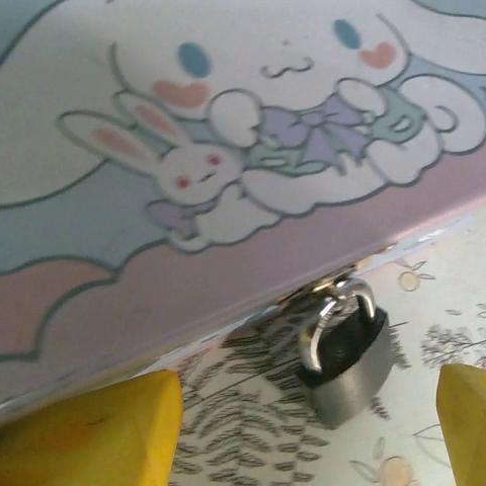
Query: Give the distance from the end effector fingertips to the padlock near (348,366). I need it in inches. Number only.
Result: 1.1
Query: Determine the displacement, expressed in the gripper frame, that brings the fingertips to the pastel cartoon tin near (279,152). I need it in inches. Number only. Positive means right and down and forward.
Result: [-0.2, -2.1, 0.3]
